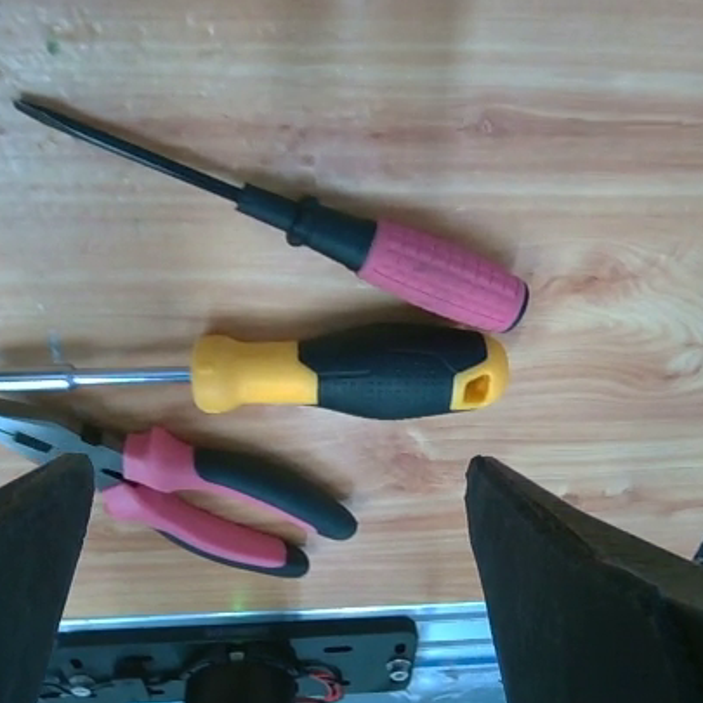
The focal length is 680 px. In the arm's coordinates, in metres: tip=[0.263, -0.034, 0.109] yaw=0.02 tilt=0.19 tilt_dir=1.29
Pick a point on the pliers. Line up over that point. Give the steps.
Pliers: pixel (150, 466)
Spot straight below the gripper: (269, 262)
Offset right in the image ≈ -0.048 m
Offset up in the image ≈ -0.077 m
Image right, in the arm's axes = (cos(yaw), sin(yaw)) = (cos(0.02), sin(0.02)) = (1.000, 0.020)
Image up, in the arm's axes = (-sin(yaw), cos(yaw)) = (-0.020, 1.000)
Move = offset right × image right + offset up × image up = -0.048 × (1.000, 0.020) + (-0.077) × (-0.020, 1.000) = (-0.046, -0.078) m
Goal = tip + move = (0.263, -0.034) + (-0.046, -0.078) = (0.217, -0.112) m
Length of the move = √((-0.046)² + (-0.078)²) = 0.091 m
Lined up already (within 0.02 m)? 0.091 ≥ 0.02, so no
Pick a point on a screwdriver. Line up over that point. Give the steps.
Screwdriver: pixel (427, 271)
Spot straight below the gripper: (269, 262)
Offset right in the image ≈ 0.048 m
Offset up in the image ≈ 0.007 m
Image right, in the arm's axes = (cos(yaw), sin(yaw)) = (cos(0.02), sin(0.02)) = (1.000, 0.020)
Image up, in the arm's axes = (-sin(yaw), cos(yaw)) = (-0.020, 1.000)
Move = offset right × image right + offset up × image up = 0.048 × (1.000, 0.020) + 0.007 × (-0.020, 1.000) = (0.048, 0.008) m
Goal = tip + move = (0.263, -0.034) + (0.048, 0.008) = (0.311, -0.026) m
Length of the move = √(0.048² + 0.008²) = 0.049 m
Lined up already (within 0.02 m)? 0.049 ≥ 0.02, so no
